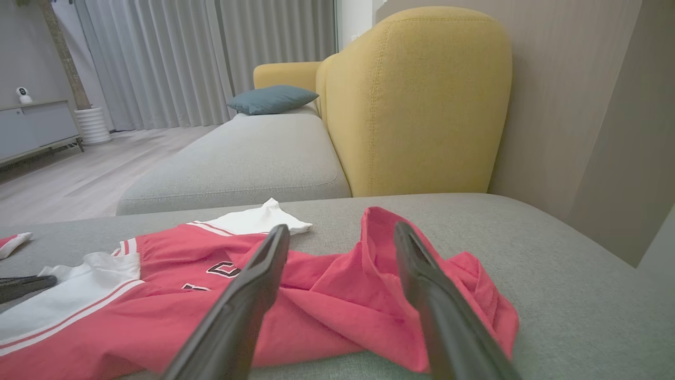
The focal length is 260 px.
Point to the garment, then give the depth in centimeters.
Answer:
[327, 295], 20.8 centimeters

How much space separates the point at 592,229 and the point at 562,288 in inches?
12.68

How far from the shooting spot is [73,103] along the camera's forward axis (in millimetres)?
2662

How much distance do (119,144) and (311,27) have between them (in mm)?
2558

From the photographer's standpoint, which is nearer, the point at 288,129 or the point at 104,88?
the point at 288,129

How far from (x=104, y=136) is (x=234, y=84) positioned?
157.8 centimetres

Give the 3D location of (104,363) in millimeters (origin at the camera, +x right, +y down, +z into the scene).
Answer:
(-157, 102, 166)

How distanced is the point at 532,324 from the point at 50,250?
1.779ft

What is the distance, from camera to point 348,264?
0.721 feet

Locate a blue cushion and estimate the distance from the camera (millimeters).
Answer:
[272, 98], 1577 millimeters

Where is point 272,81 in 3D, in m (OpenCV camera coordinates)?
(-0.655, -1.299, 2.582)

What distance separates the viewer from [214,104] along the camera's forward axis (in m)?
3.396

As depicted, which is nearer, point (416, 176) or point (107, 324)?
point (107, 324)

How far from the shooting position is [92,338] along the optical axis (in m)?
0.180

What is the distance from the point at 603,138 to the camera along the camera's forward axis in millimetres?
375

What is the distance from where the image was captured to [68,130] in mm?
2304

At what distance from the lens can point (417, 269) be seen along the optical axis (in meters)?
0.084

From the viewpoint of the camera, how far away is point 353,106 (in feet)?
1.889

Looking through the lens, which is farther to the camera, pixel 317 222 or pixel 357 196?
pixel 357 196

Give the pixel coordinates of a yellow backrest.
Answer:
(416, 100)
